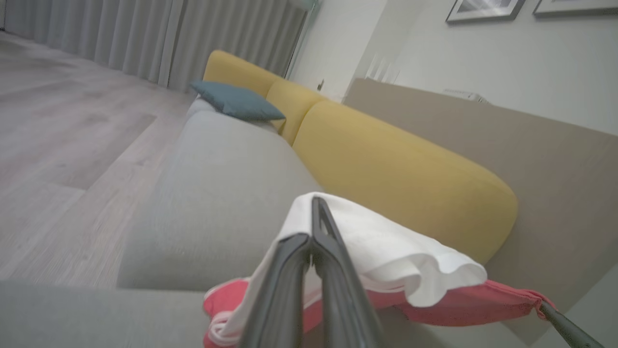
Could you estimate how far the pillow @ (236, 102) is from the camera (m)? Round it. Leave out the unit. 1.41
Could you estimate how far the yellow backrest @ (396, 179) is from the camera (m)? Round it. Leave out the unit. 0.70
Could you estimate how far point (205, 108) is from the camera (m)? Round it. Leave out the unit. 1.36
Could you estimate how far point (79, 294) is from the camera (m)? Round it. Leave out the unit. 0.26
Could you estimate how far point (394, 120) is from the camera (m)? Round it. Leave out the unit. 1.22
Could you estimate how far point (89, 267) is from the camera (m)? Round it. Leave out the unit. 0.63
